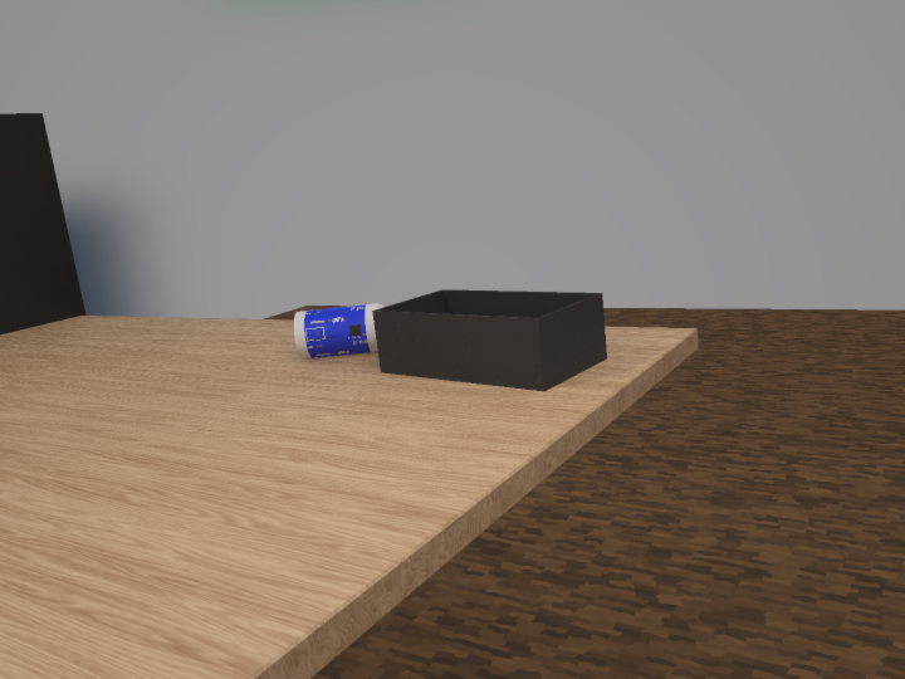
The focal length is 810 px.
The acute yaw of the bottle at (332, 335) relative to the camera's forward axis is 87 deg.
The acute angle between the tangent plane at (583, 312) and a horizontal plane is 90 deg.
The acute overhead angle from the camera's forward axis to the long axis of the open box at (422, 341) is 49 deg.
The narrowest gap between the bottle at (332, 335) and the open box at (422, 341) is 3.6 centimeters.
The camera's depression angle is 13 deg.
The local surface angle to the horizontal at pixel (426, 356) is 90 deg.
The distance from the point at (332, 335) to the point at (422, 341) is 20.1 centimeters.
